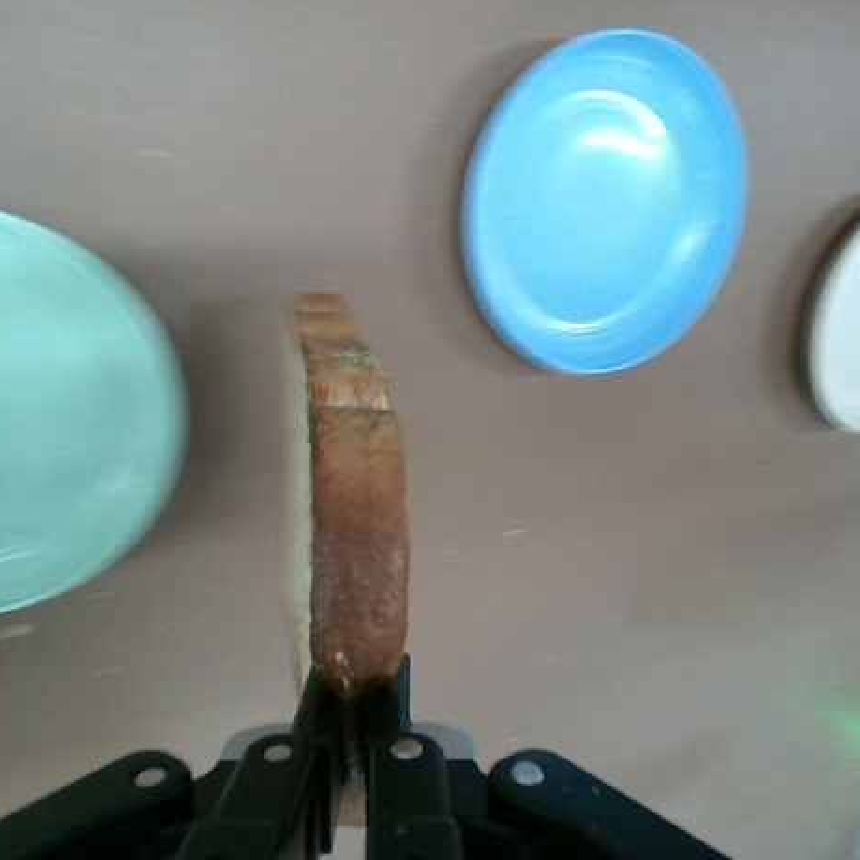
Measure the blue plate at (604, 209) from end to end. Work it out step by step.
True size ≈ 19.9 cm
Endpoints: (604, 32), (604, 371)
Size in the image = 371 - 32 = 339 px
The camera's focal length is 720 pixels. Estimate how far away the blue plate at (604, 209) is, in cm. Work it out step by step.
Distance from the camera = focal length * true size / size in the image = 720 * 19.9 / 339 = 42.3 cm
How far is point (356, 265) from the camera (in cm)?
40.6
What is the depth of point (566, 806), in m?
0.101
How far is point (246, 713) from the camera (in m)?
0.472
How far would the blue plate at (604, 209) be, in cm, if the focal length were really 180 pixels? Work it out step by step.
Distance from the camera = focal length * true size / size in the image = 180 * 19.9 / 339 = 10.6 cm
